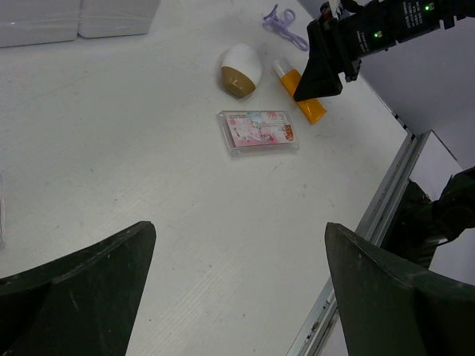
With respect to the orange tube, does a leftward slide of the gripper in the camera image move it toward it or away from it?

Away from it.

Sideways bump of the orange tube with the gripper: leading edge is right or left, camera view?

Right.

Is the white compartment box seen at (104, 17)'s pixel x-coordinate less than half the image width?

Yes.

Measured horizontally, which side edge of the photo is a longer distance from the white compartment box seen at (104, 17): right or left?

Right.

